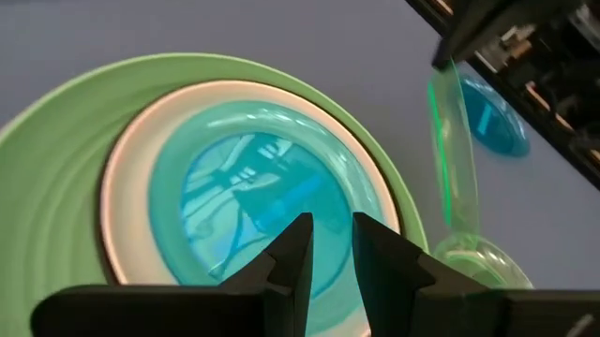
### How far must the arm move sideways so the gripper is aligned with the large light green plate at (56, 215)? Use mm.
left by 136

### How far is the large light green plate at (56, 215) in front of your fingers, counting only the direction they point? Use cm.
3.9

